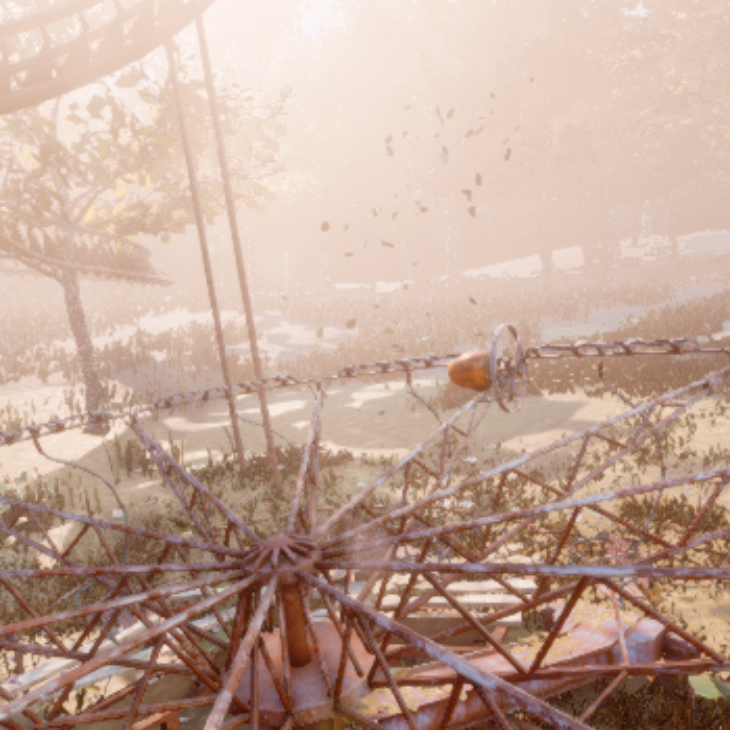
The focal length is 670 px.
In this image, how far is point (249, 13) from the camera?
2026 inches

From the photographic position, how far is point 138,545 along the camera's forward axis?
14.7 meters

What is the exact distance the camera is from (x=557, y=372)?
24817 mm

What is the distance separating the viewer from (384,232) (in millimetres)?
67719

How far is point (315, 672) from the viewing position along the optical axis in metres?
4.43

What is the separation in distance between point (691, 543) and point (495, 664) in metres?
2.76

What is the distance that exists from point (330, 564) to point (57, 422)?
5153 millimetres

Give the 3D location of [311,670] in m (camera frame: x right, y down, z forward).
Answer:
(-0.38, 2.09, 4.46)

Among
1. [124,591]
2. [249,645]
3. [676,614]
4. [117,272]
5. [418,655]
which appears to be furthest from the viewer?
[117,272]

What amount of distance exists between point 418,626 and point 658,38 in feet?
192

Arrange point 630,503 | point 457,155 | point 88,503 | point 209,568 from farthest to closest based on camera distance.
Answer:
1. point 457,155
2. point 88,503
3. point 630,503
4. point 209,568

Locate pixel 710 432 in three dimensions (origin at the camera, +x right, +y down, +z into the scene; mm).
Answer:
(8025, 1636, 16295)

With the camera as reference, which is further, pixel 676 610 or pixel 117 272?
pixel 117 272

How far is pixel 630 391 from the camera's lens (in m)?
21.0

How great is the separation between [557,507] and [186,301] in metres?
52.7

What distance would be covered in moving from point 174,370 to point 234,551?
3142cm

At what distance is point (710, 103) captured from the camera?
5746 centimetres

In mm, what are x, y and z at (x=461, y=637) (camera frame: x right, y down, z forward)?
(1123, 3261, 7952)

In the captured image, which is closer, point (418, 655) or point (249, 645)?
point (249, 645)

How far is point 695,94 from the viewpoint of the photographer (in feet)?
186

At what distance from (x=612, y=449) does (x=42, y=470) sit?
1743 cm

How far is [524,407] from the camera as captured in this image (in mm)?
21622

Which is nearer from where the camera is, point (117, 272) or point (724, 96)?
point (117, 272)
